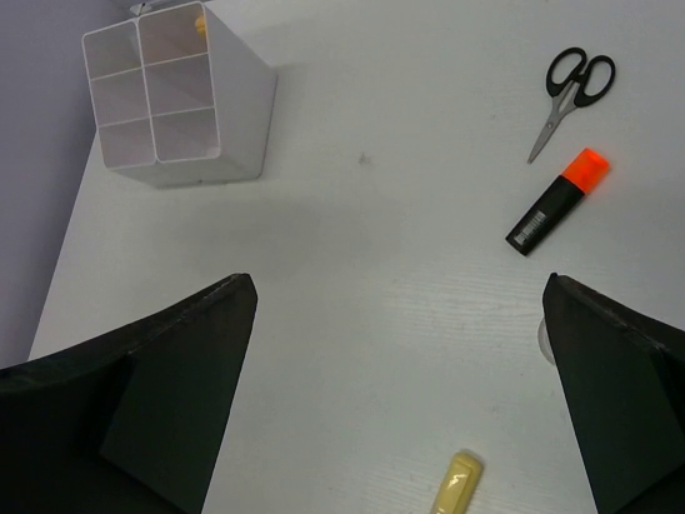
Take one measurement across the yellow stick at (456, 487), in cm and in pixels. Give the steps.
Physical span ≈ 2.6 cm
Opposite edges: (441, 481), (473, 494)
Span in the image = √((473 - 441)² + (494 - 481)²) = 35 px
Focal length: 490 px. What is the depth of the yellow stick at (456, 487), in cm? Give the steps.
Distance = focal length · physical span / span in the image = 490 · 2.6 / 35 = 36.4 cm
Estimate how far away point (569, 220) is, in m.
0.418
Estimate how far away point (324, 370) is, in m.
0.475
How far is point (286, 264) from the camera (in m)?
0.529
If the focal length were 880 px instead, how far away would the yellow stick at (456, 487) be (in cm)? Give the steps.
Distance = focal length · physical span / span in the image = 880 · 2.6 / 35 = 65.4 cm
